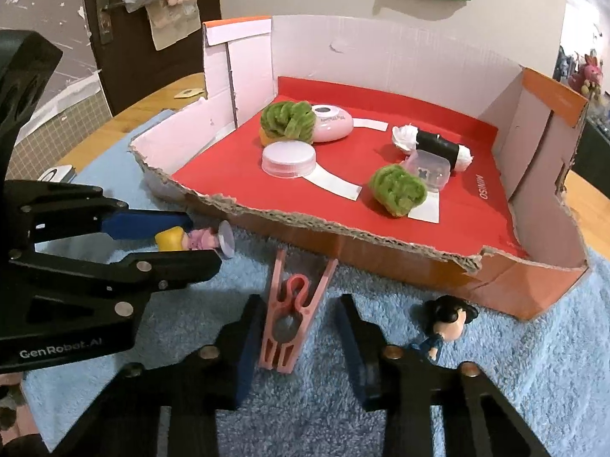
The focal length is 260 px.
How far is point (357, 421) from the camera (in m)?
0.087
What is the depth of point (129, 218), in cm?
12.5
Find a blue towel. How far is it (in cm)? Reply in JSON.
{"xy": [299, 450], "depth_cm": 8.0}
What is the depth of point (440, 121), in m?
0.226
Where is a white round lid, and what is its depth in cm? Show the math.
Position in the image: (292, 157)
Edge pixels: (261, 159), (315, 159)
Apparent size = 315 − 261 = 54 px
Physical size ≈ 3.7 cm
Distance = focal length × physical size / apparent size = 260 × 3.7 / 54 = 17.8 cm
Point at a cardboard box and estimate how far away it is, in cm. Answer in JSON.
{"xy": [521, 264], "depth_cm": 6.7}
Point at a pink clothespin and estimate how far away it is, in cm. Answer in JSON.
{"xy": [278, 354], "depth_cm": 10.7}
